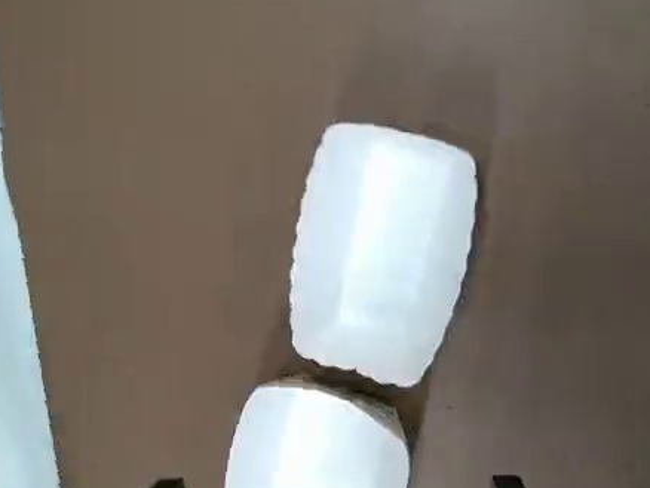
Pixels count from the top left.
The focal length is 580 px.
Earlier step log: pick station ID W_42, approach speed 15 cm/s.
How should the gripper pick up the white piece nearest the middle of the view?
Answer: Close gently across its two long sides, keeping clear of the neighbouring piece.
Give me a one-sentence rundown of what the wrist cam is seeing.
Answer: Two white, rounded-rectangular objects lie end to end on a brown surface, with a pale strip along the left edge.
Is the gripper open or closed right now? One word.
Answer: Open
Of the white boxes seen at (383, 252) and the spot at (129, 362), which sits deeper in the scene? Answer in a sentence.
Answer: The spot at (129, 362) is the farther one.
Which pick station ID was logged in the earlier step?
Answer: Station W_42
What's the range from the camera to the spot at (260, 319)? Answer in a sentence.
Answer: That's 37.1 cm.
